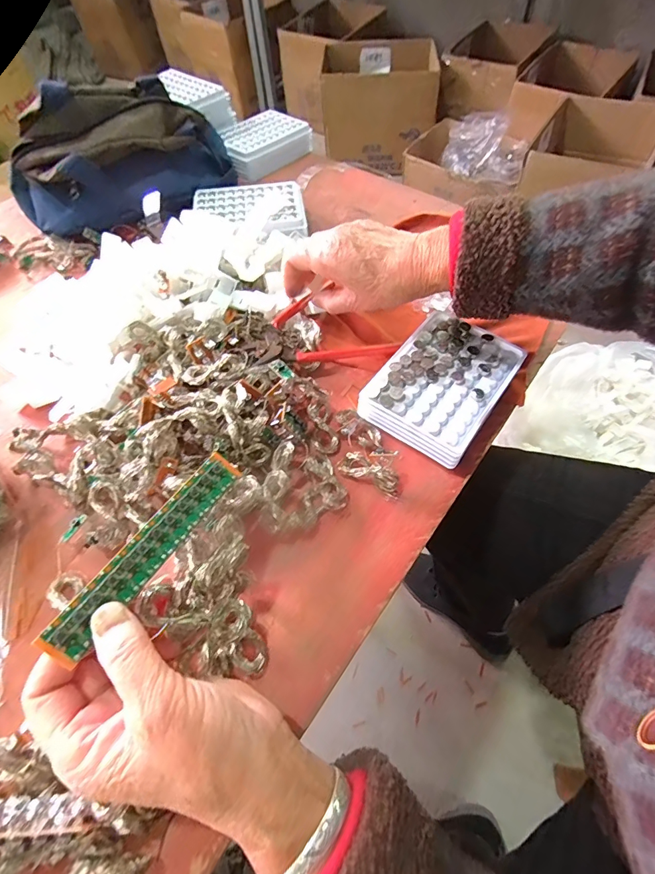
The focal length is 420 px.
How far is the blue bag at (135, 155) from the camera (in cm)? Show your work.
Edges: (9, 174), (237, 174)
Real span ≈ 26.5 cm
Apparent span = 237 - 9 = 228 px
Depth = focal length × real span / apparent span = 420 × 26.5 / 228 = 48.8 cm
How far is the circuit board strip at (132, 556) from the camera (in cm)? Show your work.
Edges: (230, 462), (51, 656)
Real span ≈ 14.5 cm
Apparent span = √((230 - 51)² + (656 - 462)²) = 264 px
Depth = focal length × real span / apparent span = 420 × 14.5 / 264 = 23.1 cm
